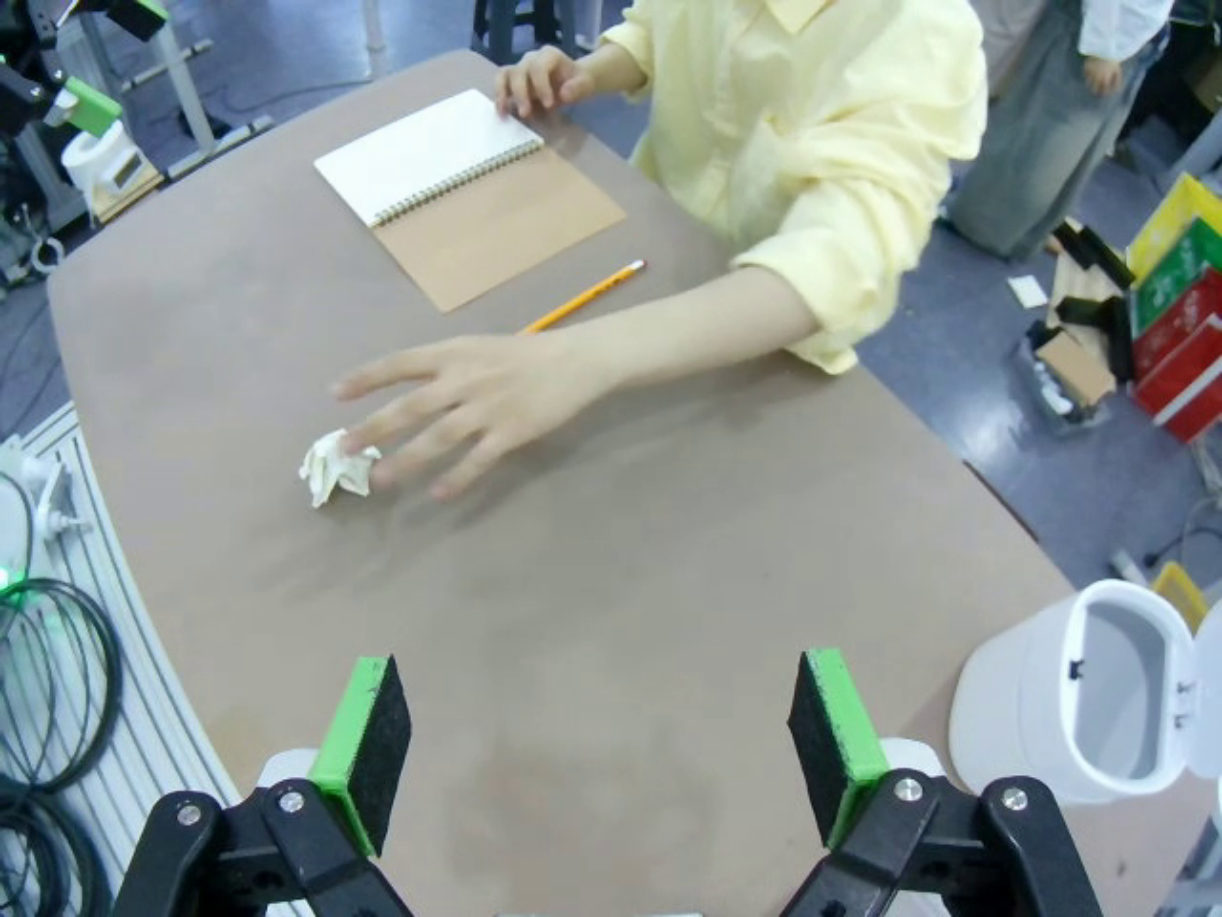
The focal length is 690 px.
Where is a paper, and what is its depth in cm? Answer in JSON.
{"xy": [325, 469], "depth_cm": 47.5}
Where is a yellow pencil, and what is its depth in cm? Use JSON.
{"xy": [634, 268], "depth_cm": 59.6}
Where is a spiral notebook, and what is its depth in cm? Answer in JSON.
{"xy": [455, 186], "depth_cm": 63.8}
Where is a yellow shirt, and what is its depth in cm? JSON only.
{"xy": [812, 123], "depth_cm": 52.2}
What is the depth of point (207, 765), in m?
0.507
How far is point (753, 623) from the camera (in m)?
0.468
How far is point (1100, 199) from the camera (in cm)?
226.5
